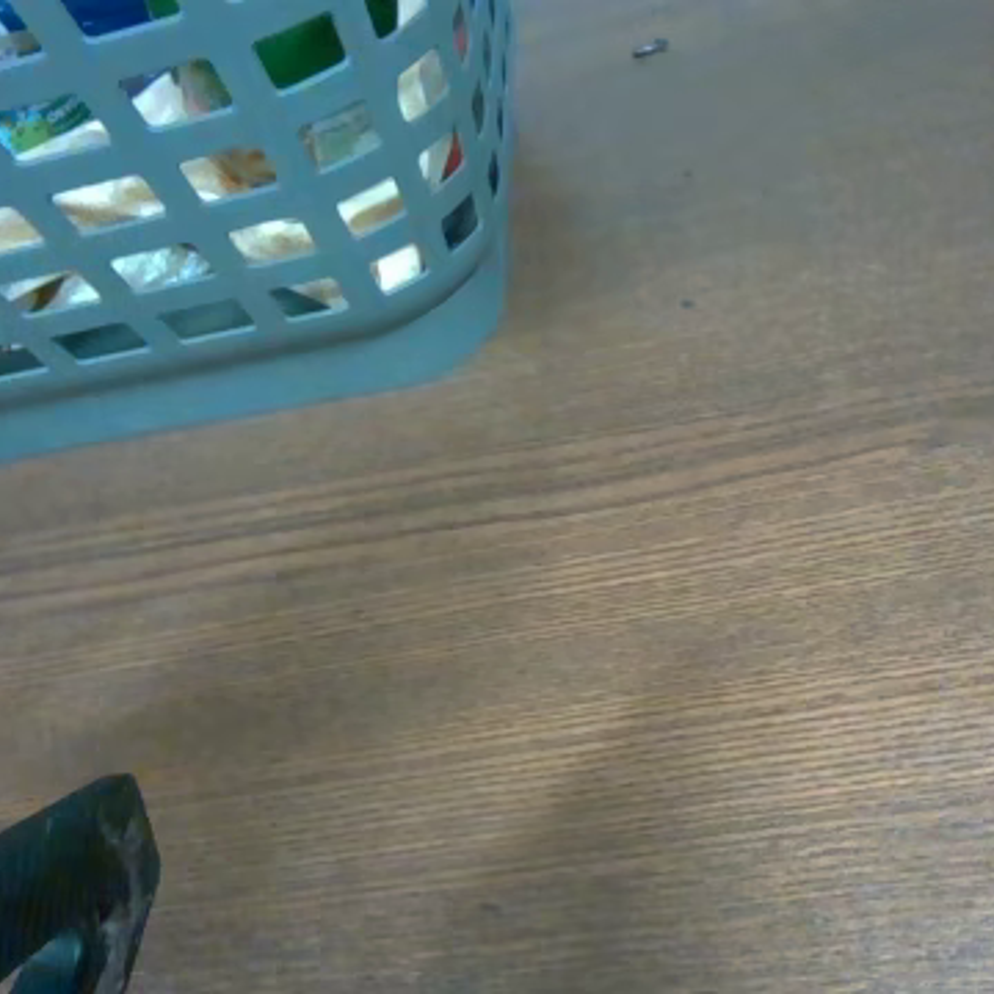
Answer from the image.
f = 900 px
[request] To get the tool pointing straight at the basket at (147, 219), which way do I go and by how much in cm? Leave out the unit. Count right and down as positive.
[reply] (-13.7, -3.7)
[request] What forward distance along the gripper's pointing direction separates the fingertips from the basket at (147, 219) in cm? Leave out the unit.
[reply] 19.1
